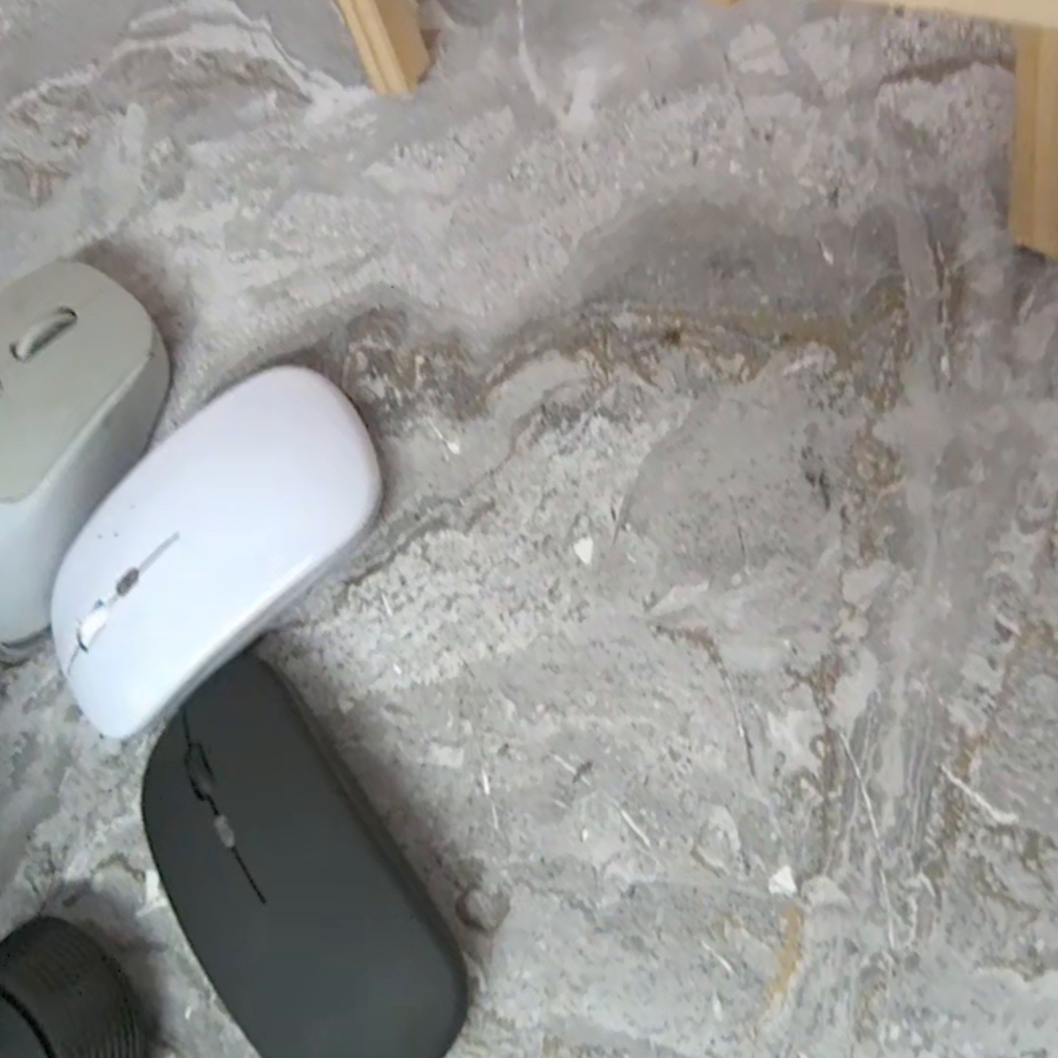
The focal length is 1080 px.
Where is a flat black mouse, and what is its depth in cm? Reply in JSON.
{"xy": [306, 914], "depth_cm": 26.1}
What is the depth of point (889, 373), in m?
0.246
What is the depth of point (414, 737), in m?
0.284
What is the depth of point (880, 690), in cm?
23.9
